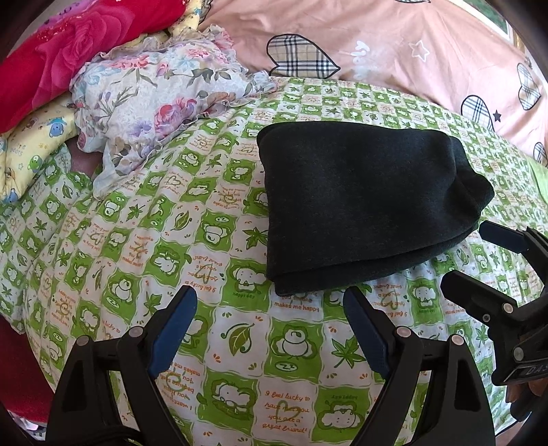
Q: depth check: the floral cloth at (164, 93) vs the green-and-white patterned bed sheet at (240, 343), which is farther
A: the floral cloth
Q: Depth comparison between the surface at (341, 148) and the black pants at (363, 206): which is farther?
A: the surface at (341, 148)
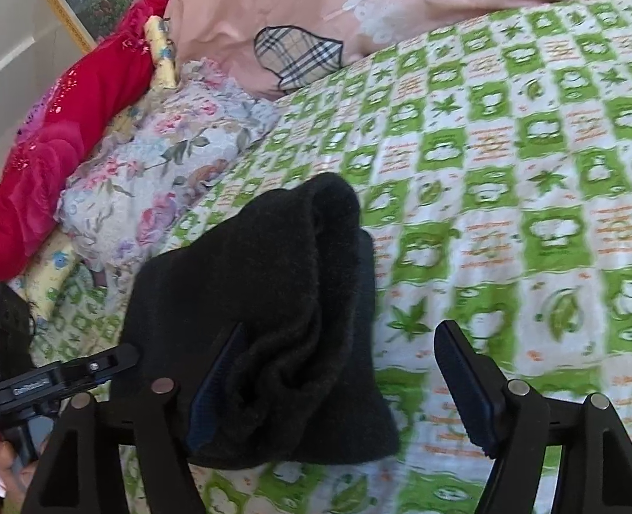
Q: depth check: the pants at (272, 313) vs the surface at (454, 385), which is farther
A: the pants at (272, 313)
Q: Depth comparison between the surface at (497, 422) and the surface at (457, 369): which is farther?
A: the surface at (457, 369)
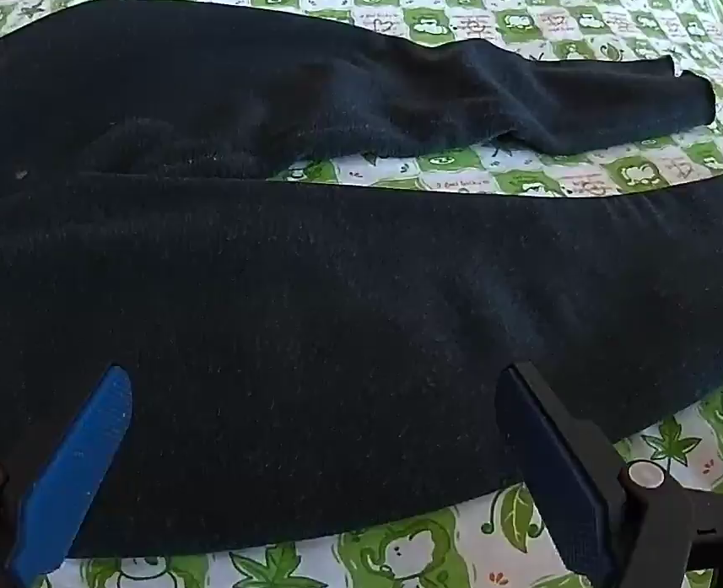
Q: depth check: the surface at (556, 433) vs the pants at (171, 266), which is farther
A: the pants at (171, 266)
Q: Depth comparison between the surface at (388, 418) and the surface at (202, 101): which is farther?
A: the surface at (202, 101)
